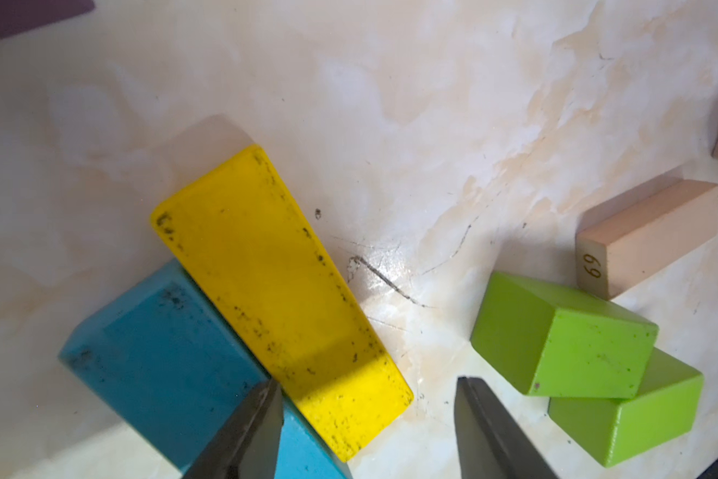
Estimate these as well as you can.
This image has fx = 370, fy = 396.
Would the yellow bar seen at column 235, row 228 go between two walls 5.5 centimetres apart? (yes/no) Yes
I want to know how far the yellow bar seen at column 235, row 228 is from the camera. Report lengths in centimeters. Roughly 8.8 centimetres
